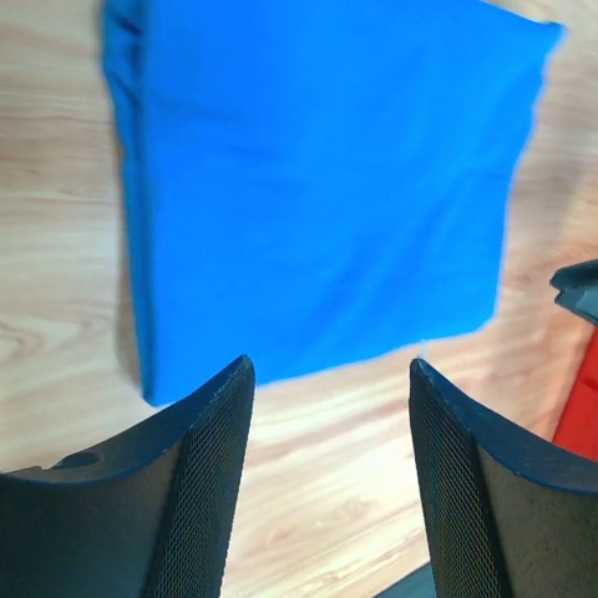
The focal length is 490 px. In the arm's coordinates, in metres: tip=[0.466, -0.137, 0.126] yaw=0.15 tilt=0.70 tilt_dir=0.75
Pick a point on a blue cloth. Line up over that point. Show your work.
Blue cloth: at (323, 148)
Spot straight below the gripper: (209, 265)
Error right in the image ≈ 0.062 m
Error up in the image ≈ 0.044 m
Image right, in the arm's axes = (cos(yaw), sin(yaw)) = (cos(0.15), sin(0.15)) = (0.989, 0.149)
Image up, in the arm's axes = (-sin(yaw), cos(yaw)) = (-0.149, 0.989)
Move = error right * image right + error up * image up = 0.062 * (0.989, 0.149) + 0.044 * (-0.149, 0.989) = (0.055, 0.053) m
Goal = tip + move = (0.466, -0.137) + (0.055, 0.053) = (0.521, -0.084) m
Length of the move = sqrt(0.055^2 + 0.053^2) = 0.076 m
Lined up before the move (within 0.02 m)? 0.076 >= 0.02, so no
